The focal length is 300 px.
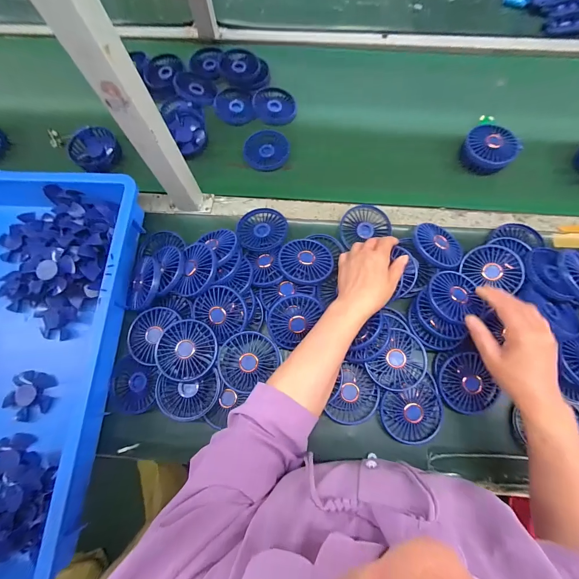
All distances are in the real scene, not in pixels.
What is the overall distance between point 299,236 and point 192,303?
20.8 centimetres

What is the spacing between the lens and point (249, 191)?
25.96 inches

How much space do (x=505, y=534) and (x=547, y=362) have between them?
196 mm

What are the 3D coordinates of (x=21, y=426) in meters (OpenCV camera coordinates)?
(-0.388, 0.198, 0.441)

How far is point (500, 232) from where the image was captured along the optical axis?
50.6 centimetres

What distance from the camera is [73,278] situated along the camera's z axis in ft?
1.513

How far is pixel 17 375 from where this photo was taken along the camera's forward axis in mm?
459

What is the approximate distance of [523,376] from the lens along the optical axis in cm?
34.6

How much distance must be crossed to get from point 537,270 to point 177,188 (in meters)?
0.565

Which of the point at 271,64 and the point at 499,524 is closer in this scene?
the point at 499,524

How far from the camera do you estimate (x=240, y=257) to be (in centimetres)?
48.5

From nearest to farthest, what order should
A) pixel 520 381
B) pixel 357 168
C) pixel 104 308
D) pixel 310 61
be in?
pixel 520 381
pixel 104 308
pixel 310 61
pixel 357 168

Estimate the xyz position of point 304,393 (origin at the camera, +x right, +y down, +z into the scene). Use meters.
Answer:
(0.020, 0.134, 0.390)

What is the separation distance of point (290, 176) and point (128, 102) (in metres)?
0.380

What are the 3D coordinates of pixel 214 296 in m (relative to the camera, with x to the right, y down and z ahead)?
(-0.114, 0.010, 0.463)

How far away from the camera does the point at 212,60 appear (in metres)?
0.639

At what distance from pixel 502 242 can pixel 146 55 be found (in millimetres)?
776

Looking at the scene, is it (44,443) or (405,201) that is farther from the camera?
(405,201)

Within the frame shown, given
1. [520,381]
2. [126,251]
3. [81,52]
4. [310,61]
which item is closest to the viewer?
[81,52]

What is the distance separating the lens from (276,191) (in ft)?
2.221

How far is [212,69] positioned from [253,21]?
17.6 centimetres

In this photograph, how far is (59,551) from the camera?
35.3 cm

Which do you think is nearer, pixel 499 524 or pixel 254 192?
pixel 499 524
